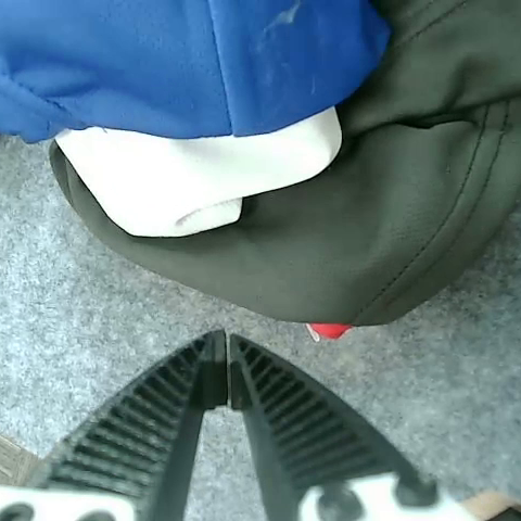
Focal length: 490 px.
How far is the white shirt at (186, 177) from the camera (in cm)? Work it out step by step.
Actual span ≈ 8.4 cm
Endpoints: (85, 186), (325, 166)
Span in the image = sqrt((325 - 85)^2 + (186 - 166)^2) = 241 px
Distance from the camera = focal length * actual span / span in the image = 490 * 8.4 / 241 = 17.1 cm
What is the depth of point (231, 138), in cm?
15.2
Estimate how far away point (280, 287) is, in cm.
16.4
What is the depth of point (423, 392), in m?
0.191
